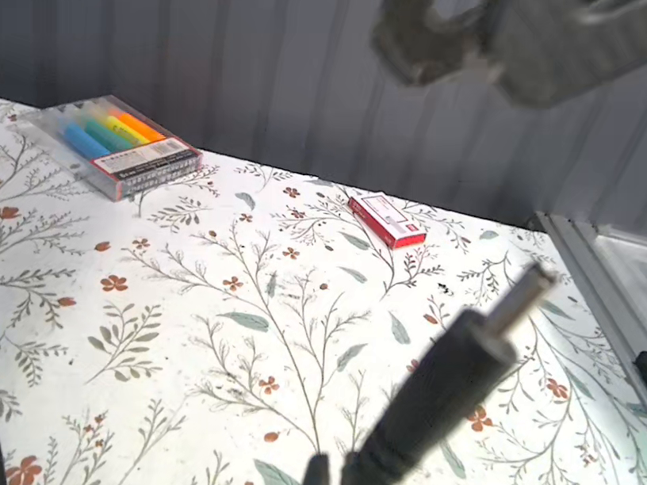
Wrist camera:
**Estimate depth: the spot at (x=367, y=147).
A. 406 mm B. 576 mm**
B

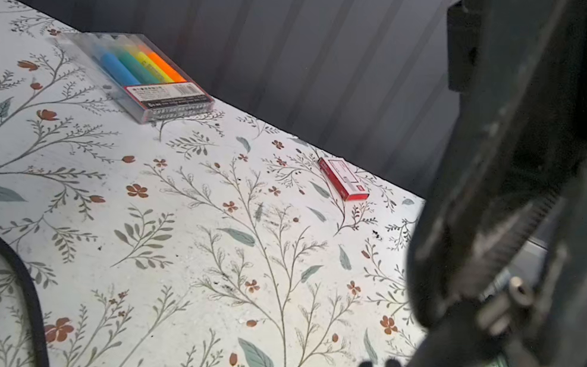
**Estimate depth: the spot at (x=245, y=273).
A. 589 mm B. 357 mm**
B

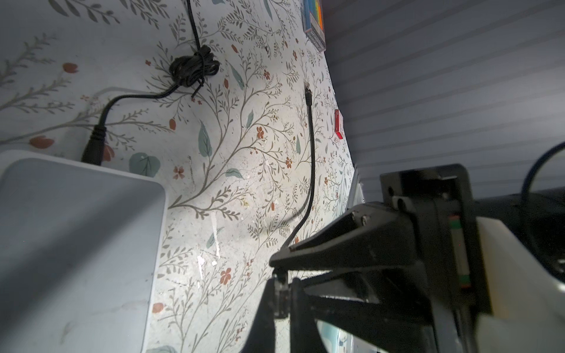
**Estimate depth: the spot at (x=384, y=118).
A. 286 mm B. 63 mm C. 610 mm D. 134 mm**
C

